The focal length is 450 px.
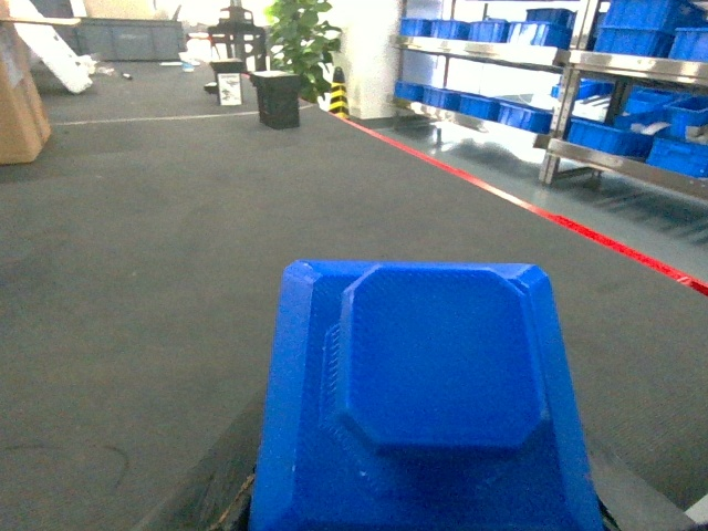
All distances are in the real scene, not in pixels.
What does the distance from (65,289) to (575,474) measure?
1.930ft

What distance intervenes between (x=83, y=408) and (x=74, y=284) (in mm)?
221

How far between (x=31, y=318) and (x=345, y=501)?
0.53 meters

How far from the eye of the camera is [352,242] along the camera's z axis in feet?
2.13

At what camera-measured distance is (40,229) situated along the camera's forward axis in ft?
2.14

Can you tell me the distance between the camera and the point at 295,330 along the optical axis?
0.07m

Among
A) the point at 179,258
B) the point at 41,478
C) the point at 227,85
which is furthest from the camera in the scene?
the point at 227,85

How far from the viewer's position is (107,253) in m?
0.60

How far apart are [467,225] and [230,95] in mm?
1104

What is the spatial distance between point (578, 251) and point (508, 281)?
2.125 feet

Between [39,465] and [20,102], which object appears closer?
[39,465]

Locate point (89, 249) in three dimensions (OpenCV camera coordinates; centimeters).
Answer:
(-37.3, -3.6, 60.3)

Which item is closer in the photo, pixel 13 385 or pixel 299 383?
pixel 299 383

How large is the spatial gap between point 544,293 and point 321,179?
84.0 cm

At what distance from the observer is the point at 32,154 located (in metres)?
0.91

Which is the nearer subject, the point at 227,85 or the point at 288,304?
the point at 288,304

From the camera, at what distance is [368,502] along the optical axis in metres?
0.06

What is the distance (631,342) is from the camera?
18.45 inches

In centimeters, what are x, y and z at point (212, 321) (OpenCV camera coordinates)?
(-16.0, 4.8, 47.3)

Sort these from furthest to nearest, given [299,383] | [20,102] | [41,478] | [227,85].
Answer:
[227,85]
[20,102]
[41,478]
[299,383]

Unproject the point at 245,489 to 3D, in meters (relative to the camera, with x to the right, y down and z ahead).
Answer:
(-0.017, 0.030, 0.064)

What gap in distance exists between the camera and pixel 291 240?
650 mm

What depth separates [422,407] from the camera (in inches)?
2.37
